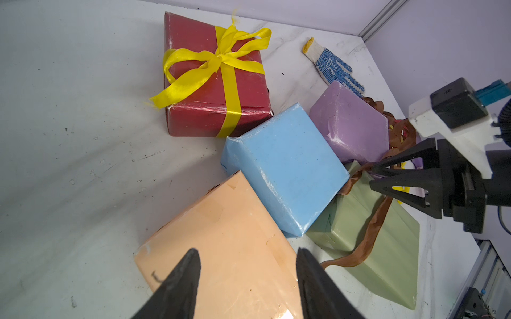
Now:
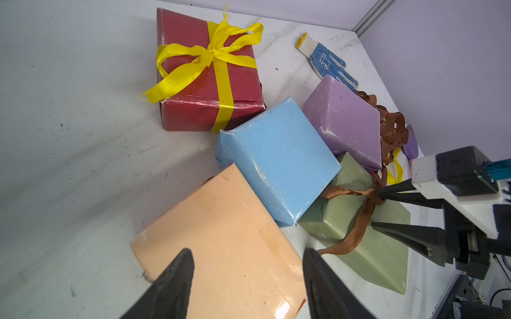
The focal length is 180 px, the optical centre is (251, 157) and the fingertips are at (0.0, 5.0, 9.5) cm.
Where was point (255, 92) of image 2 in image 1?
[263, 98]
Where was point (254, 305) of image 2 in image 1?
out of view
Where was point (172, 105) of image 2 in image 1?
[178, 111]
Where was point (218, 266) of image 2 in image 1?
[223, 279]
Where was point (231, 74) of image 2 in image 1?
[239, 80]
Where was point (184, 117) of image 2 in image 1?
[190, 123]
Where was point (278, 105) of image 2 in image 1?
[285, 111]
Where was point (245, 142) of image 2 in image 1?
[252, 150]
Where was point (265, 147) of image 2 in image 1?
[272, 155]
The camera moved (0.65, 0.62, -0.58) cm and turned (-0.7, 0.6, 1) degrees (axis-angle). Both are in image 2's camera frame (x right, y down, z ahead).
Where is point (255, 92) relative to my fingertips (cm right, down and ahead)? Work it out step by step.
Match in image 1: (263, 98)
Lens distortion: small
Without the rotation = (263, 98) rotated by (0.7, -0.6, -1) degrees = (260, 95)
Disparity in x = 260 - 255 = 5 px, too small to triangulate
Estimated depth ≈ 25.4 cm
Right of the camera ≈ 0.6 cm
Down from the camera ≈ -8.6 cm
Offset = (right, down, depth) - fingertips = (0.6, -8.6, 25.4) - (0.0, 5.0, 9.5) = (0.6, -13.6, 15.9) cm
Is that point where the fingertips would close? no
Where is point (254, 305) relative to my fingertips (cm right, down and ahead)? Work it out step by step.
Match in image 1: out of view, so can't triangulate
Estimated depth ≈ 17.8 cm
Right of the camera ≈ 0.3 cm
Down from the camera ≈ 13.8 cm
Offset = (right, down, depth) - fingertips = (0.3, 13.8, 17.8) - (0.0, 5.0, 9.5) = (0.3, 8.8, 8.3) cm
Is that point where the fingertips would close? no
